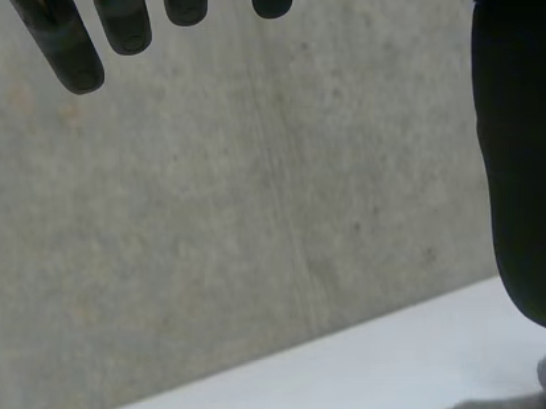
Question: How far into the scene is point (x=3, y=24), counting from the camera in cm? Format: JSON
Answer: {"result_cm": 63.3}

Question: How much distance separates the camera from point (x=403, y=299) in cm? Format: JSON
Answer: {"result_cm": 81.7}

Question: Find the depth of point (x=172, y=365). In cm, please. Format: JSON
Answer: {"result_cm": 73.6}

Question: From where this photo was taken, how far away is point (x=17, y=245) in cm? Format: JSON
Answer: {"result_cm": 66.7}

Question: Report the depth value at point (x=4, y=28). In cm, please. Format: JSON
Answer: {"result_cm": 63.4}

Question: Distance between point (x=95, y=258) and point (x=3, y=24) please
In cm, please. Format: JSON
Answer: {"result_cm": 30.7}

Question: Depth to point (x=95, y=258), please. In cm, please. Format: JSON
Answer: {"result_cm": 69.3}

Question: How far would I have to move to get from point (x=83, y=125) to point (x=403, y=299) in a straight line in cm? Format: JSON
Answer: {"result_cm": 53.6}

